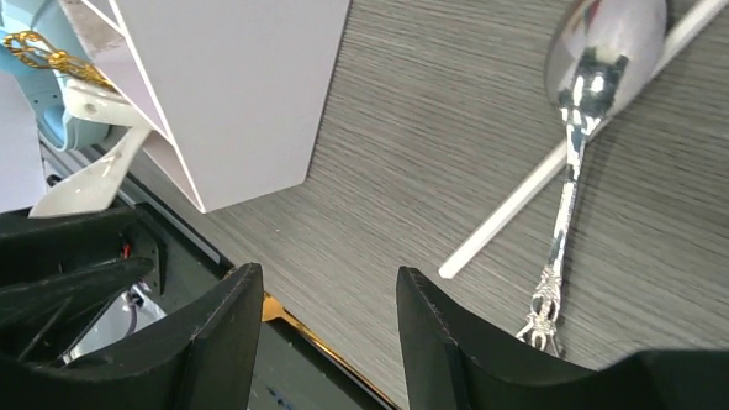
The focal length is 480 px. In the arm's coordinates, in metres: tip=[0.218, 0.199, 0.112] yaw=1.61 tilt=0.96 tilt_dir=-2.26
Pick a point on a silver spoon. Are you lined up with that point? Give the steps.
Silver spoon: at (607, 47)
Spot straight below the gripper: (489, 210)
Offset right in the picture ≈ 0.042 m
Offset up in the picture ≈ 0.067 m
Picture right, in the arm's axes = (cos(yaw), sin(yaw)) = (cos(1.61), sin(1.61)) = (-0.039, 0.999)
Picture up, in the arm's axes = (-sin(yaw), cos(yaw)) = (-0.999, -0.039)
Move = offset right × picture right + offset up × picture up = 0.042 × (-0.039, 0.999) + 0.067 × (-0.999, -0.039) = (-0.069, 0.039) m
Goal = tip + move = (0.218, 0.199) + (-0.069, 0.039) = (0.149, 0.238) m
Distance to move = √((-0.069)² + 0.039²) = 0.079 m
Lined up (within 0.02 m)? 0.079 ≥ 0.02, so no
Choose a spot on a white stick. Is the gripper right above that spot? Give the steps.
White stick: at (519, 198)
Spot straight below the gripper: (489, 210)
Offset right in the picture ≈ 0.014 m
Offset up in the picture ≈ 0.009 m
Picture right, in the arm's axes = (cos(yaw), sin(yaw)) = (cos(1.61), sin(1.61)) = (-0.039, 0.999)
Picture up, in the arm's axes = (-sin(yaw), cos(yaw)) = (-0.999, -0.039)
Move = offset right × picture right + offset up × picture up = 0.014 × (-0.039, 0.999) + 0.009 × (-0.999, -0.039) = (-0.010, 0.014) m
Goal = tip + move = (0.218, 0.199) + (-0.010, 0.014) = (0.208, 0.213) m
Distance to move = √((-0.010)² + 0.014²) = 0.017 m
Lined up (within 0.02 m)? 0.017 < 0.02, so yes
